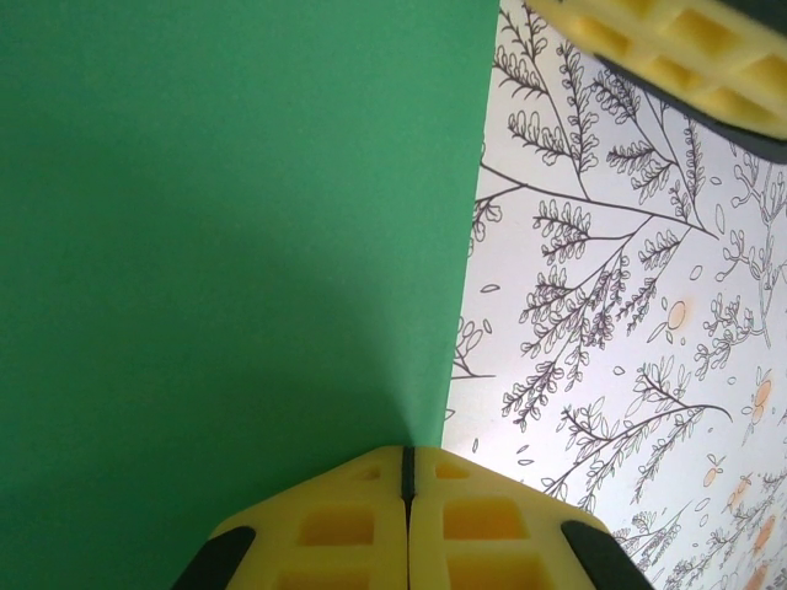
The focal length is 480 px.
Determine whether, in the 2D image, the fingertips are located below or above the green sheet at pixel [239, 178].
In the 2D image, the fingertips are below the green sheet at pixel [239, 178].
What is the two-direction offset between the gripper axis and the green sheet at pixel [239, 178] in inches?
Correction is 0.9 in left and 2.3 in up.
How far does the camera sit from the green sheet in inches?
2.5 in.
